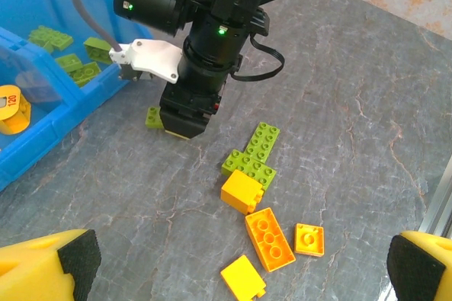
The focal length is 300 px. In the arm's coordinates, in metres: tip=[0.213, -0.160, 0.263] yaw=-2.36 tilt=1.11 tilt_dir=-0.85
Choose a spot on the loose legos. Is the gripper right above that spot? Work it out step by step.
Loose legos: at (251, 154)
Where the gripper would land: below the image
Offset right in the image: about 0.037 m
Offset up in the image: about 0.197 m
Image right, in the arm's axes = (cos(yaw), sin(yaw)) = (cos(-2.36), sin(-2.36)) = (-0.710, -0.704)
Image up, in the arm's axes = (-sin(yaw), cos(yaw)) = (0.704, -0.710)
Move = offset right * image right + offset up * image up = 0.037 * (-0.710, -0.704) + 0.197 * (0.704, -0.710) = (0.112, -0.166) m
New position = tip + move = (0.213, -0.160) + (0.112, -0.166) = (0.325, -0.326) m
Length of the move = sqrt(0.112^2 + (-0.166)^2) = 0.200 m
Lined up (within 0.02 m)? 0.200 >= 0.02, so no
